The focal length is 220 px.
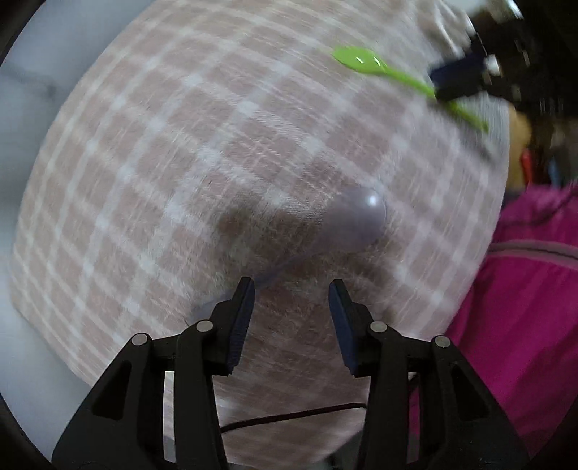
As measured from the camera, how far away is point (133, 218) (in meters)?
0.14

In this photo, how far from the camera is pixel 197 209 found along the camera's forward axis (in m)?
0.15

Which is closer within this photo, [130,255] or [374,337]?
[374,337]

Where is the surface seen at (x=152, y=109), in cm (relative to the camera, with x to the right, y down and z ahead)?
(-11.0, -10.0, 13.8)

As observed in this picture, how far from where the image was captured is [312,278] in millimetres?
165

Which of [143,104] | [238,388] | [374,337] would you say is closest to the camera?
[374,337]

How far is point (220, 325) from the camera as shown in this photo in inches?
2.94

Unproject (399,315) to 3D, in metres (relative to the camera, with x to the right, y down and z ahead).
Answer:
(0.104, 0.077, 0.180)

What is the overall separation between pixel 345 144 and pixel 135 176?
16.6 cm

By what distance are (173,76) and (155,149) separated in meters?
0.07

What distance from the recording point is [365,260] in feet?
0.56

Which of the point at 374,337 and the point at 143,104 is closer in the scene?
the point at 374,337

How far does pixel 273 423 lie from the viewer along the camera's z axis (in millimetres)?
178

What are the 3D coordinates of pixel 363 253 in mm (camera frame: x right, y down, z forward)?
(59, 17, 170)

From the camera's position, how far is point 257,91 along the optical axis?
0.15 meters

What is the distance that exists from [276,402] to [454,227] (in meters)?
0.25

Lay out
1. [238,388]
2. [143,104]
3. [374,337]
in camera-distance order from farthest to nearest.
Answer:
1. [238,388]
2. [143,104]
3. [374,337]

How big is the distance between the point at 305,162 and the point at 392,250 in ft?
0.33

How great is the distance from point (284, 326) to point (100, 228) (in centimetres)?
17.5

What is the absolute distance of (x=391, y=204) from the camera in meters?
0.17

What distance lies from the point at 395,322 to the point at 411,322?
0.067ft

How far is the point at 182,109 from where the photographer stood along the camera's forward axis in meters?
0.14

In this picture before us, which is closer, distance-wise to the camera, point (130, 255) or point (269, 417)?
point (130, 255)
